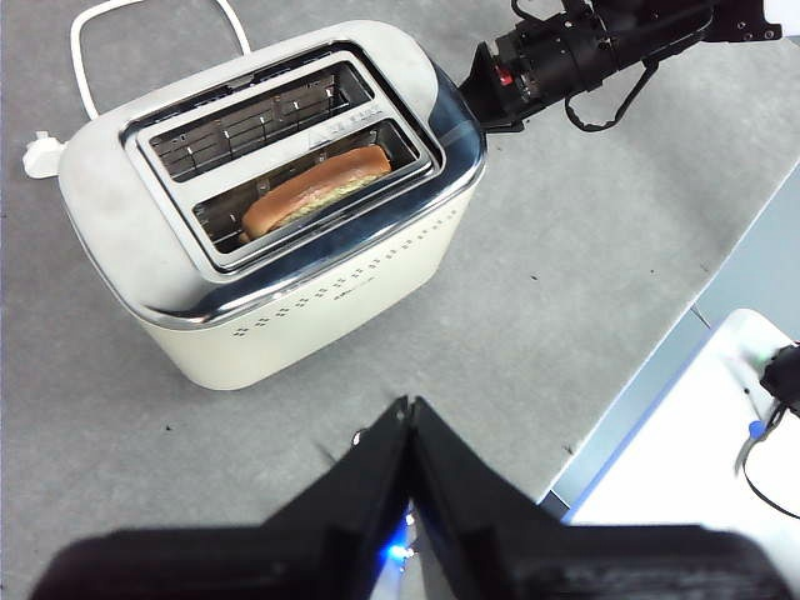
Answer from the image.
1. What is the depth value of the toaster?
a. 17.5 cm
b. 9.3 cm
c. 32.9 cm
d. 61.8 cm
c
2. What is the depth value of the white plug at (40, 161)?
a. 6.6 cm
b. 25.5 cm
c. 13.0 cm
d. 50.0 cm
d
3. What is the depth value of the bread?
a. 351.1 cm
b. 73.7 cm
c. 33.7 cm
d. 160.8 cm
c
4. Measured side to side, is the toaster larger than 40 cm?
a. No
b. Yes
a
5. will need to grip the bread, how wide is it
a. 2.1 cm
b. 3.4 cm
a
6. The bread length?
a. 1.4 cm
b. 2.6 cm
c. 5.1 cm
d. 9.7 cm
d
